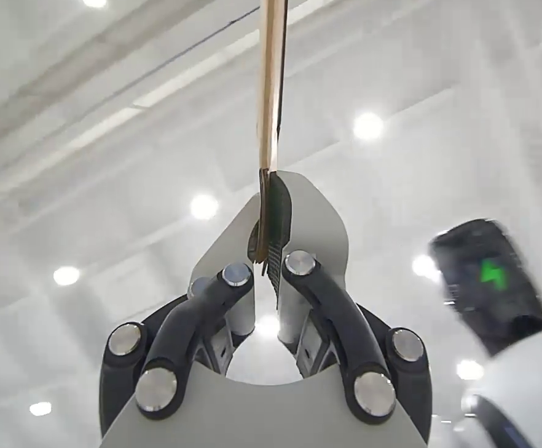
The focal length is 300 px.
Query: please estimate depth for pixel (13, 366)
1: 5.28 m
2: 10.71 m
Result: 1
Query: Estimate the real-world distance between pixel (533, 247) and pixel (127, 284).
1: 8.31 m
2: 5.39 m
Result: 2
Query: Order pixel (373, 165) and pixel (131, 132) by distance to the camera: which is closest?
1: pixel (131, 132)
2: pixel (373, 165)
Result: 2
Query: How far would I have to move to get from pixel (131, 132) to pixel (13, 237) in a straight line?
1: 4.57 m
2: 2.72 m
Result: 2
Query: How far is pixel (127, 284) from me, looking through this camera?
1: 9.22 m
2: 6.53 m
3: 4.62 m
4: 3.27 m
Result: 3
